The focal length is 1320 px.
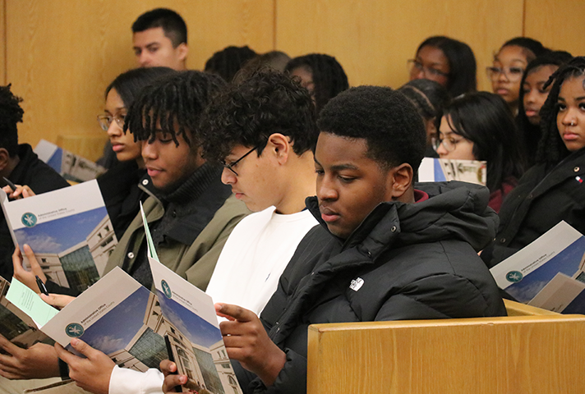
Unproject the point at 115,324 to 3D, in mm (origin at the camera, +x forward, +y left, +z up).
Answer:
(3102, 416, -300)

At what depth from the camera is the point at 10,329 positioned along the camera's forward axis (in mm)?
3693

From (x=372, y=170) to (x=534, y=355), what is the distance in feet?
1.72

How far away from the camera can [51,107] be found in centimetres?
948

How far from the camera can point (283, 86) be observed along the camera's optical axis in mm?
3867

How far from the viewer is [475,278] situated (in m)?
2.60

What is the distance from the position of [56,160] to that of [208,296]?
529 cm

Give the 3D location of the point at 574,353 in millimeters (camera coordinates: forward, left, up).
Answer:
(2645, -565, -313)

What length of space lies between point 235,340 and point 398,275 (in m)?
0.35

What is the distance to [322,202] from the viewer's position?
2.88 metres

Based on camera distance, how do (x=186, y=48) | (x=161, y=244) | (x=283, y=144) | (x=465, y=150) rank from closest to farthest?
1. (x=283, y=144)
2. (x=161, y=244)
3. (x=465, y=150)
4. (x=186, y=48)

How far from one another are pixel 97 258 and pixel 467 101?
202 cm

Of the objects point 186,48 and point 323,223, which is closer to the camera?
point 323,223

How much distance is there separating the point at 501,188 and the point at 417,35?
4832mm

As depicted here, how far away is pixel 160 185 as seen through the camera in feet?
15.3

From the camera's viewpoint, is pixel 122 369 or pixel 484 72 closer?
pixel 122 369

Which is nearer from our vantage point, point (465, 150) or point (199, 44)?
point (465, 150)

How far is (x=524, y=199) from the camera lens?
495 centimetres

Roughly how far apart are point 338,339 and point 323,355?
1.5 inches

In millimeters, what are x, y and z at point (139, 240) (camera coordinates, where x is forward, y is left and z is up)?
(5020, 582, -164)

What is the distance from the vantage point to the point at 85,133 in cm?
966

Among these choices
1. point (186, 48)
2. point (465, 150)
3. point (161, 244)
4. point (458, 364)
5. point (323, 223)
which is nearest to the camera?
point (458, 364)

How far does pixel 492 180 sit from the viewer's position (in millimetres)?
5895
